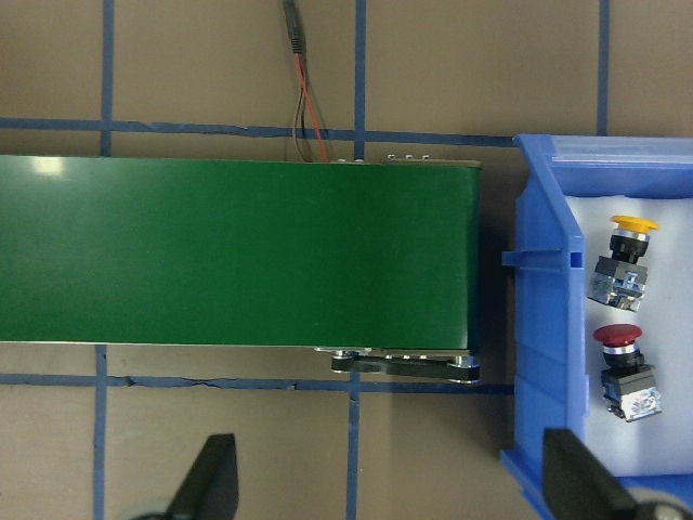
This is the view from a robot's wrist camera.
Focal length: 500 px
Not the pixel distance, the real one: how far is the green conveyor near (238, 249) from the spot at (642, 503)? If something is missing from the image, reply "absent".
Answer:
approximately 34.3 cm
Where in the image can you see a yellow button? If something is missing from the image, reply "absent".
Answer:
(631, 258)
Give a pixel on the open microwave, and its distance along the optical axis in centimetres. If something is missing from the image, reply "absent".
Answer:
absent
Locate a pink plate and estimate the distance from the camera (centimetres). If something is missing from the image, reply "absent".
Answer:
absent
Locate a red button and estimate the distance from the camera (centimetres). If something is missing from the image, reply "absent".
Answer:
(627, 367), 43.6 cm
